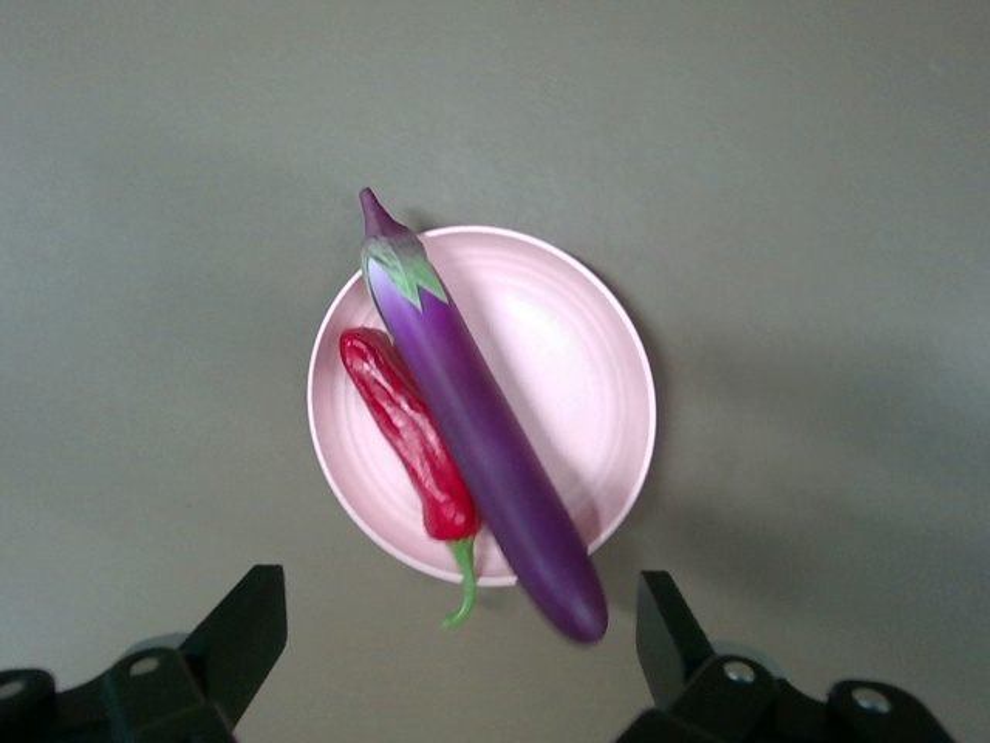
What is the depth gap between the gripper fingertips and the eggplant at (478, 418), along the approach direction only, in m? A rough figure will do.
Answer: 0.13 meters
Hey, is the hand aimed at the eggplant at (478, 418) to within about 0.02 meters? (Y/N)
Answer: N
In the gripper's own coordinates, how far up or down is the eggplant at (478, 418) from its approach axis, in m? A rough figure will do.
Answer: up by 0.03 meters
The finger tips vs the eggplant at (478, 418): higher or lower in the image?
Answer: lower
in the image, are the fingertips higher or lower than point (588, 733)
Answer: higher
